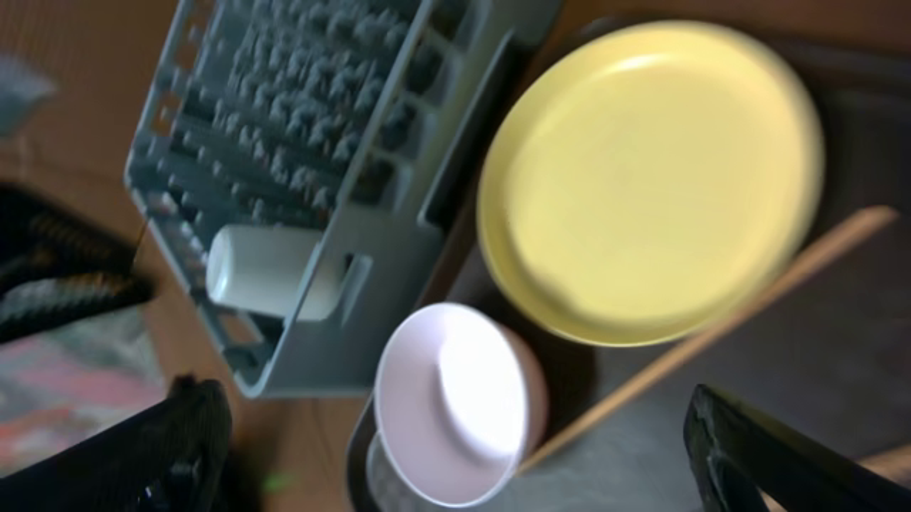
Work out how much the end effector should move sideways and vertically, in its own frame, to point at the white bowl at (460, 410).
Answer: Right 5 mm and down 166 mm
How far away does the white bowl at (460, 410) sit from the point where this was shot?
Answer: 328 mm
